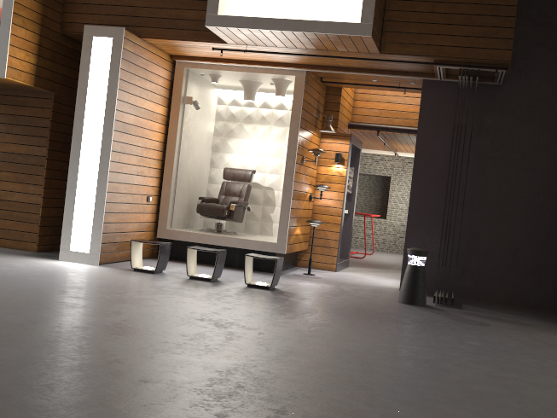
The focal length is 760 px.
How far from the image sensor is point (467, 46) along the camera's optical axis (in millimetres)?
9197

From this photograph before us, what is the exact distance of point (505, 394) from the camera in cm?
498

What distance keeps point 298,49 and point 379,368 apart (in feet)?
18.0

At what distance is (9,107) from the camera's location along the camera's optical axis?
419 inches

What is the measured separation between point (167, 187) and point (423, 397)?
740 cm

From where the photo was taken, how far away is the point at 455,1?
30.3 ft

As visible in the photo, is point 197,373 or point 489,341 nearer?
point 197,373

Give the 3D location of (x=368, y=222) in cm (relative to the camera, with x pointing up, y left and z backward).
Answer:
(-36, -243, -2027)

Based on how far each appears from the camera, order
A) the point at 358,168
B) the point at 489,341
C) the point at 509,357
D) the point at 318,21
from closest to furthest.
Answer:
the point at 509,357
the point at 489,341
the point at 318,21
the point at 358,168

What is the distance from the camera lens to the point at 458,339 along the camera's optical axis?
6.99m

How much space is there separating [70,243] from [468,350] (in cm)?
555

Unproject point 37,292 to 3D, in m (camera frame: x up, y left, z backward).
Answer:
(-0.78, 2.26, -7.11)

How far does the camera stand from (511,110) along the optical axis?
10.4m

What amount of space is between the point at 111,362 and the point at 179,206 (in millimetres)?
7229

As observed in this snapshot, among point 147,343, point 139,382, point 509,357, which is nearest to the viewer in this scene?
point 139,382

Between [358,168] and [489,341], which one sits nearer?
[489,341]

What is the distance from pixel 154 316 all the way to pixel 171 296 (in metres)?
1.30

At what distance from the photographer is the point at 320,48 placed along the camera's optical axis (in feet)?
31.3

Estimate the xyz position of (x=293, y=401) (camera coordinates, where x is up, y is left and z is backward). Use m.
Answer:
(-1.08, -0.09, -4.25)

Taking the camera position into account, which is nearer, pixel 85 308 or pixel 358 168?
pixel 85 308

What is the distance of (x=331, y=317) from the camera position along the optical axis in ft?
24.6

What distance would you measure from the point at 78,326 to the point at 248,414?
88.9 inches

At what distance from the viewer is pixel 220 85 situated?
12832 mm
